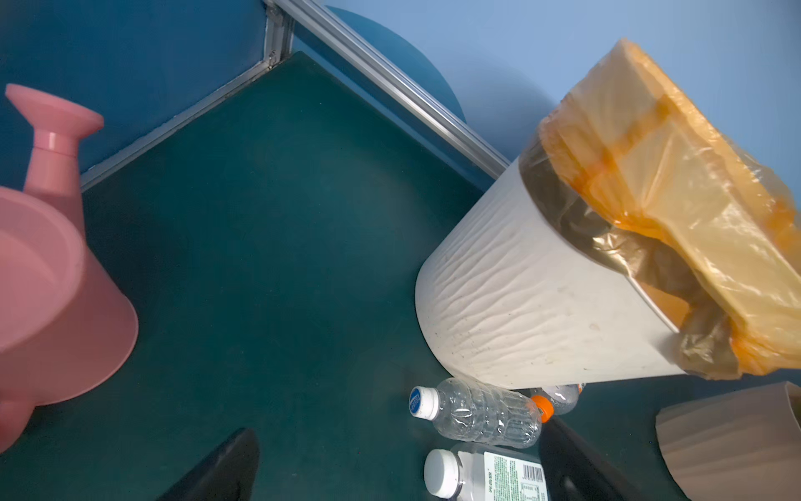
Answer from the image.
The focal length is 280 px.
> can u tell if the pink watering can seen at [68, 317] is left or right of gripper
Left!
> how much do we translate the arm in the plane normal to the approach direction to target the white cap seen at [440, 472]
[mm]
The offset is 50 mm right and 204 mm down.
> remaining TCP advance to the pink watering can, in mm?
Roughly 65 mm ahead of the tips.
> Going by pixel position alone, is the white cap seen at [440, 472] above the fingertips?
No.
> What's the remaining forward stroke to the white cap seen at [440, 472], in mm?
108 mm ahead.
